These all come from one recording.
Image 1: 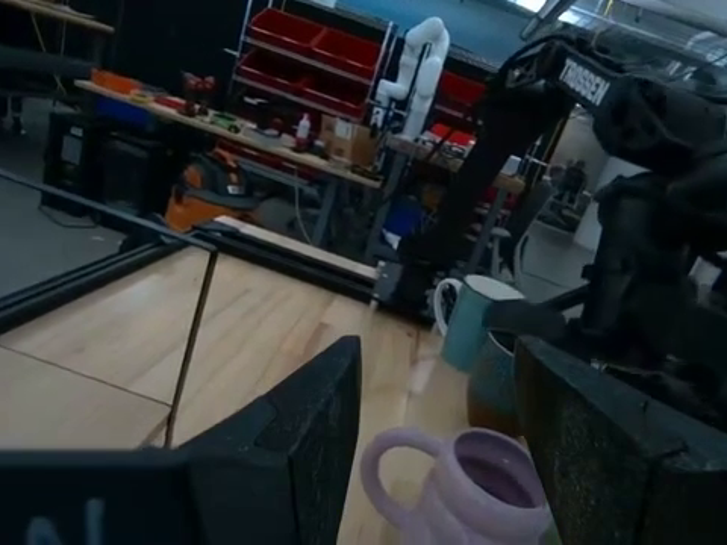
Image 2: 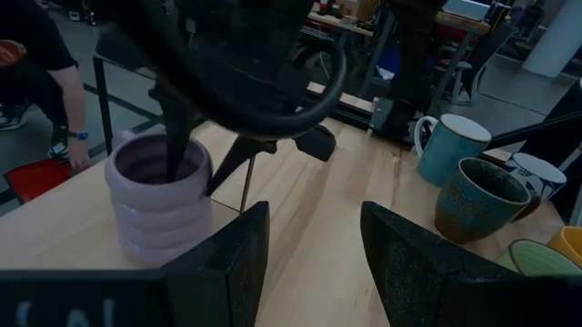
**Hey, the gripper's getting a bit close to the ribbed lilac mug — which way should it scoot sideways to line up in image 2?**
left

